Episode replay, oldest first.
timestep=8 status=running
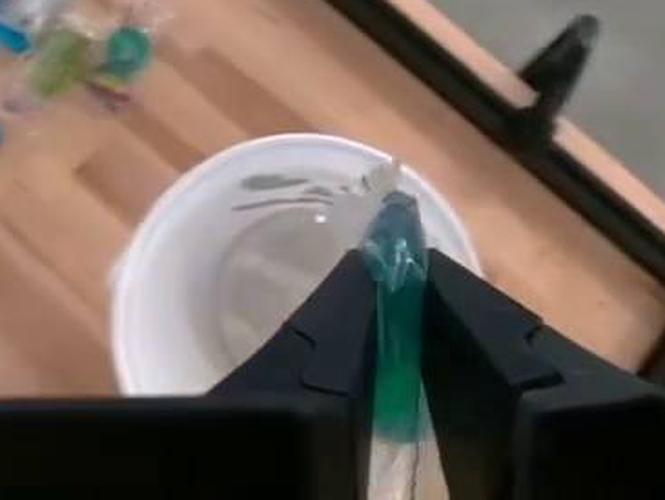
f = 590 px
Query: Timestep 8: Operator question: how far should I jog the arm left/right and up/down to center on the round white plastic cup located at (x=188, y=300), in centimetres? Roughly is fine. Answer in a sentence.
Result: The lateral and vertical move bringing the gripper in line with the round white plastic cup located at (x=188, y=300) is 10 cm to the left and 12 cm down.
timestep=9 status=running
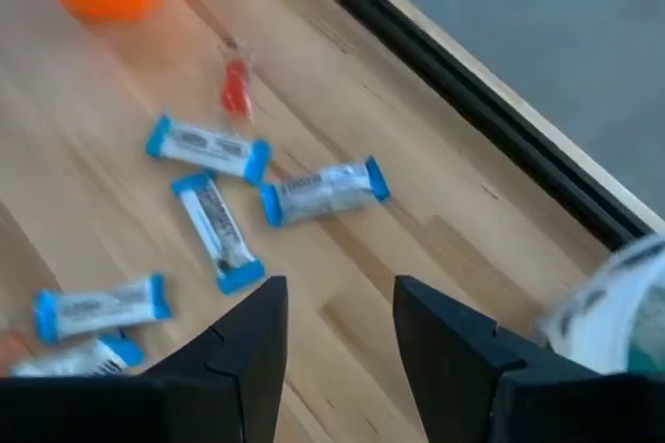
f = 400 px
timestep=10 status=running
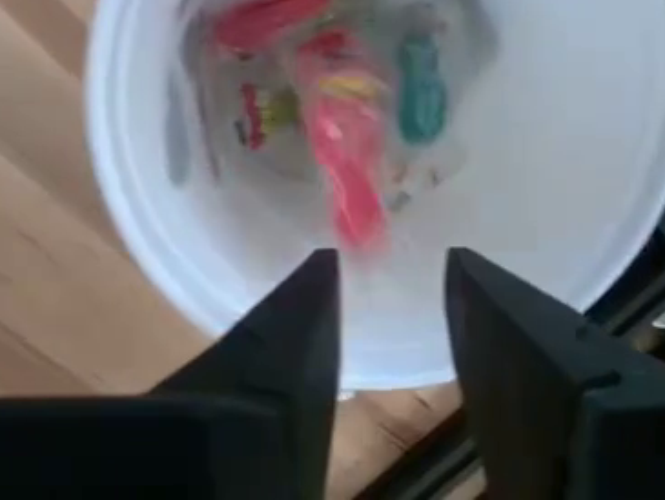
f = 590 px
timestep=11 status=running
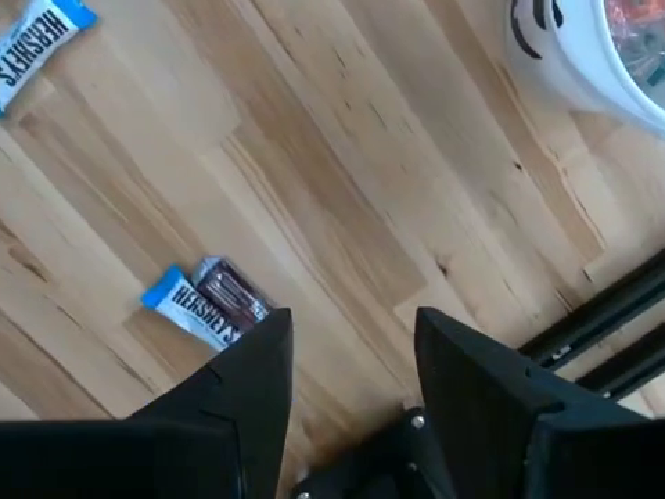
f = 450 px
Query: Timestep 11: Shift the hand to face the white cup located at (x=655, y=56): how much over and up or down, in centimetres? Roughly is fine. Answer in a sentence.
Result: To point right at the white cup located at (x=655, y=56), I need to shift 17 cm to the right and 7 cm up.
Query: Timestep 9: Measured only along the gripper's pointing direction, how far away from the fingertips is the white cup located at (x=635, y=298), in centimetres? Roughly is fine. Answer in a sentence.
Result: Counting only the direction the gripper points, the white cup located at (x=635, y=298) is ahead of the jaw tips by 5 cm.
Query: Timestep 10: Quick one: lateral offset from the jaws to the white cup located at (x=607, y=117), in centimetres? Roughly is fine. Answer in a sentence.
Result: The left/right displacement of the white cup located at (x=607, y=117) relative to the tool tip is 6 cm to the right.
